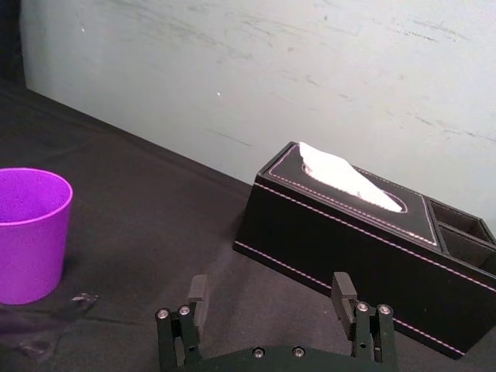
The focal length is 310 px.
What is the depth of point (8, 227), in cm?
17.1
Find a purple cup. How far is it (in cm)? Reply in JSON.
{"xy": [35, 195], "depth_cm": 22.8}
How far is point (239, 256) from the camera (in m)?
0.320
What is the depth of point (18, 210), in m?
0.227
